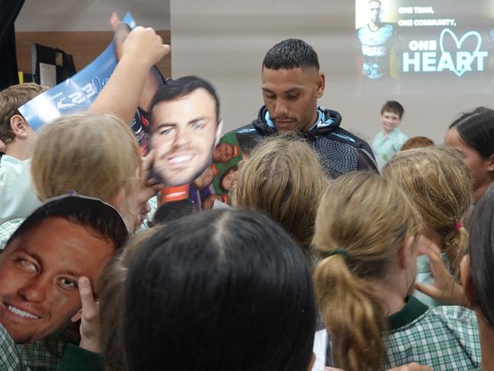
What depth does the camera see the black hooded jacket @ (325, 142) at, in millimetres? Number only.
3131
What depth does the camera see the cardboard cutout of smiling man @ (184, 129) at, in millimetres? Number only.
2400
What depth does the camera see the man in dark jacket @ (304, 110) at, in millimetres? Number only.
3176
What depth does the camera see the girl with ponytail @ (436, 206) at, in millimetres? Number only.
2459
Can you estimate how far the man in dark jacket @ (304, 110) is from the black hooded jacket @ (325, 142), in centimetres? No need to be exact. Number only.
12
